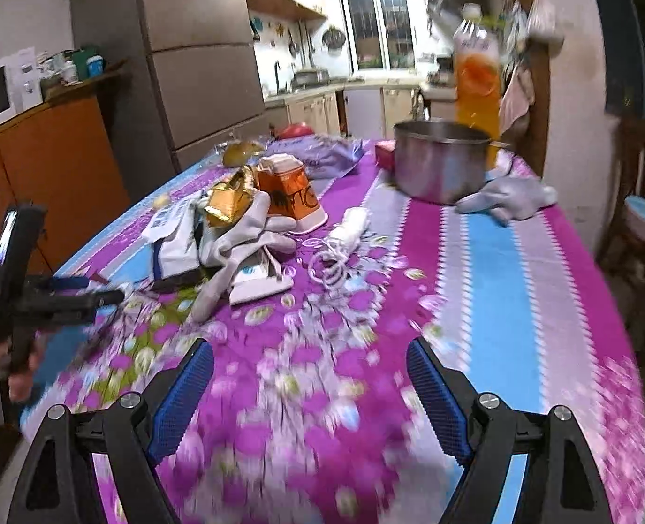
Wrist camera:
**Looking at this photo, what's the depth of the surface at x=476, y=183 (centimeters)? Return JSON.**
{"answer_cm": 32.1}

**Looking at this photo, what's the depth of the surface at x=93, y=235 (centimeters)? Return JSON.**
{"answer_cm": 74.3}

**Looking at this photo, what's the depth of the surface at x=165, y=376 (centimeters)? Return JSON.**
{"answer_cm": 8.5}

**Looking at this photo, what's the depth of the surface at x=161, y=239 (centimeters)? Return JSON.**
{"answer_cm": 25.0}

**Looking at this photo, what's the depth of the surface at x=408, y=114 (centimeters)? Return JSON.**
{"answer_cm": 252.8}

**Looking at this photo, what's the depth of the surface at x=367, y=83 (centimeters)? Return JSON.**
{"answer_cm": 254.9}

